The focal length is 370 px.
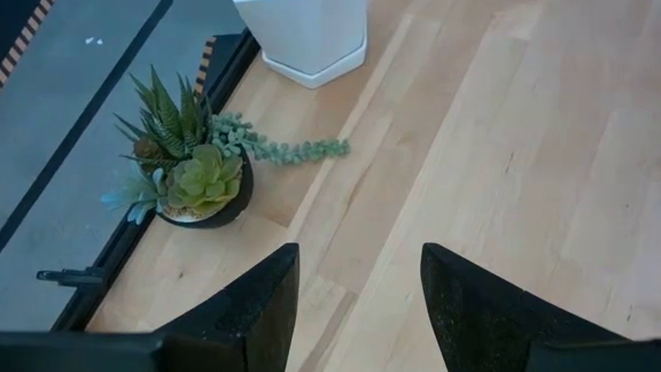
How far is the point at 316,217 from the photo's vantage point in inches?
14.51

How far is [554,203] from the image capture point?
1.103 ft

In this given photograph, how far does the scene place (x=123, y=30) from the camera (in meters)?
1.801

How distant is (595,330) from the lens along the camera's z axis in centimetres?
6.1

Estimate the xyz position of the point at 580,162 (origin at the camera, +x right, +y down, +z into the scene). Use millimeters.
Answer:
(231, -22, 346)

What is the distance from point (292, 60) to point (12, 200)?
5.769 ft

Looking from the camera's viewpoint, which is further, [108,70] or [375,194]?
[108,70]

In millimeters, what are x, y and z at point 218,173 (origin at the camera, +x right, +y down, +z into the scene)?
(-95, -10, 314)

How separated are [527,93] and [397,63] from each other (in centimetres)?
13.7

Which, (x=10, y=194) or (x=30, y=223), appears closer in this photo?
(x=30, y=223)

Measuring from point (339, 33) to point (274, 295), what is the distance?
337mm

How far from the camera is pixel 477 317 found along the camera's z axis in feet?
0.240

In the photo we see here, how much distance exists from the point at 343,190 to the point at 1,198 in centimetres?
185.5

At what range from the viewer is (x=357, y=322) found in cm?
32.7

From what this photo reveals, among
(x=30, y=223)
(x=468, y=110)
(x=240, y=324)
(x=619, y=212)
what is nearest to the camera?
(x=240, y=324)

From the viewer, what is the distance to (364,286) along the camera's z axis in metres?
0.338

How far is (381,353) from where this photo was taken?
12.39 inches

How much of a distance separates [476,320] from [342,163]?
317 mm

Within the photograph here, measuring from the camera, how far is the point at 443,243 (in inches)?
13.39

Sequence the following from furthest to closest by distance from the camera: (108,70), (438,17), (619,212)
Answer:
(108,70)
(438,17)
(619,212)

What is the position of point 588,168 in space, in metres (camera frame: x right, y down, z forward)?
(0.236, -0.016, 0.343)

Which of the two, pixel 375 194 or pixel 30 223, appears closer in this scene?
pixel 375 194

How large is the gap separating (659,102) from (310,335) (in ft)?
1.281
